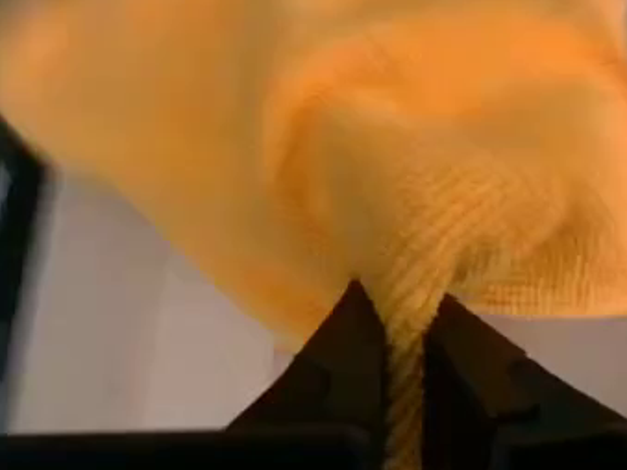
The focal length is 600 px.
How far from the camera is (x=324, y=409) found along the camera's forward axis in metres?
0.062

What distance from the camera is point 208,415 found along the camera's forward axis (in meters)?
0.219

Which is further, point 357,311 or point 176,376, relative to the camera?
point 176,376

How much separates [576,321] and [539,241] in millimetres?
95

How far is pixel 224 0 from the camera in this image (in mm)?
174

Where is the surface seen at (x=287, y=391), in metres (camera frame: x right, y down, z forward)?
(-0.003, 0.017, 0.067)

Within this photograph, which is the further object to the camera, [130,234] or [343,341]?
[130,234]

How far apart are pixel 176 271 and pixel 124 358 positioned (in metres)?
0.037

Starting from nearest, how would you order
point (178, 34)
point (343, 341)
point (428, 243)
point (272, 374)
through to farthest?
1. point (343, 341)
2. point (428, 243)
3. point (178, 34)
4. point (272, 374)

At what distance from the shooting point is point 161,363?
0.225 meters

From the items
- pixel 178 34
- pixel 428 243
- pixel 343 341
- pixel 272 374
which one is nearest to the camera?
pixel 343 341

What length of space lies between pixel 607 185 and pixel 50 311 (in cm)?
20.2

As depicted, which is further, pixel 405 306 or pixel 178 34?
pixel 178 34

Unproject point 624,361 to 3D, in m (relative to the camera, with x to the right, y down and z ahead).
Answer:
(0.103, 0.042, 0.195)

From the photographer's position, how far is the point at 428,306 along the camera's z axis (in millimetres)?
90

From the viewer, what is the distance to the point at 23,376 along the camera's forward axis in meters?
0.233

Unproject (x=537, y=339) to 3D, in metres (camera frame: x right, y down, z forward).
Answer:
(0.076, 0.035, 0.201)

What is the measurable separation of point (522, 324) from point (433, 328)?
133 mm

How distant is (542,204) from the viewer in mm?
116

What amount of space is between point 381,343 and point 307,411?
0.020 m

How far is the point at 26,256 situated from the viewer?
240 mm

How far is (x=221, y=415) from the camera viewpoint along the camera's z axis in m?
0.218

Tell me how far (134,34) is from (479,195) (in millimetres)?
127
